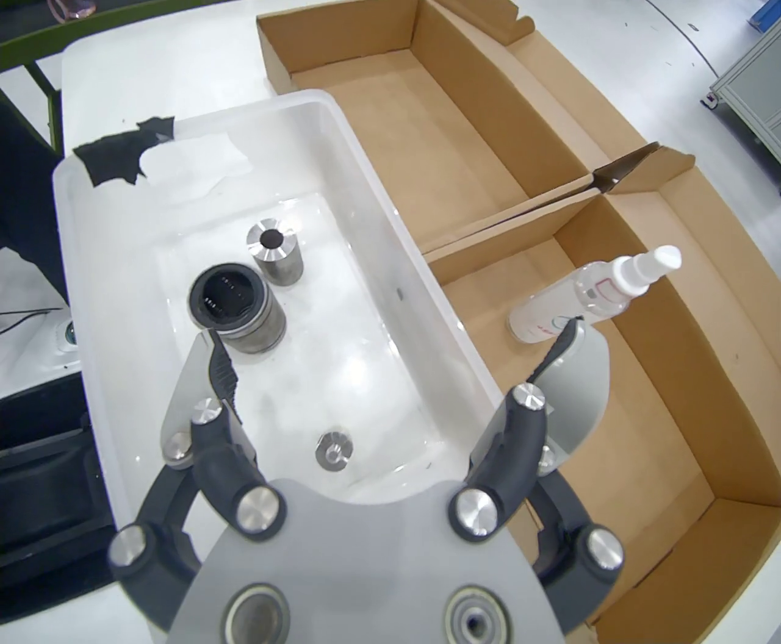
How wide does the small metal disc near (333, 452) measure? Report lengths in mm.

Around 22 mm

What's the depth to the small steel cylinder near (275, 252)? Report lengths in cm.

Around 21.7 cm

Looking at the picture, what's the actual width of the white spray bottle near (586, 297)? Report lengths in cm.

Around 3.9 cm

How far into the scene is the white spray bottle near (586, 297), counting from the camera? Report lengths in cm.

Around 18.6 cm

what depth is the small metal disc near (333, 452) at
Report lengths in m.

Around 0.182 m

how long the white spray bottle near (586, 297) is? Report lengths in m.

Around 0.135 m

